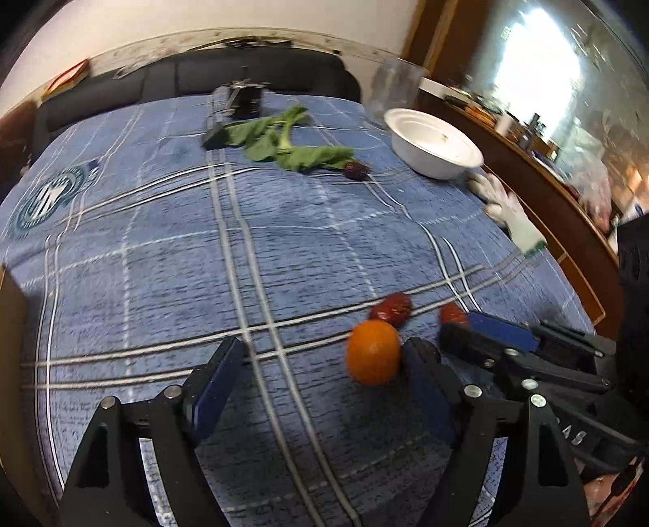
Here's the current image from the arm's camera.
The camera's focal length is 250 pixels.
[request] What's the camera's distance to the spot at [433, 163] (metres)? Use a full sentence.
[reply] The z-distance from the camera to the spot at [433, 163] is 0.261 m.
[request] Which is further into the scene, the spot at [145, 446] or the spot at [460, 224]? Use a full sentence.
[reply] Comparing the spot at [460, 224] and the spot at [145, 446], the more distant object is the spot at [460, 224].
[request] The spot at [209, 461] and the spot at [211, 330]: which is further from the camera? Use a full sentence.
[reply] In terms of distance to the camera, between the spot at [209, 461] and the spot at [211, 330] the larger belongs to the spot at [211, 330].
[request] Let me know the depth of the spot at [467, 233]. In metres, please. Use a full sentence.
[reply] In camera coordinates, the spot at [467, 233] has a depth of 0.224 m.
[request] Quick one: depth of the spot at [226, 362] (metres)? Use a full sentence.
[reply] In this image, the depth of the spot at [226, 362] is roughly 0.091 m.
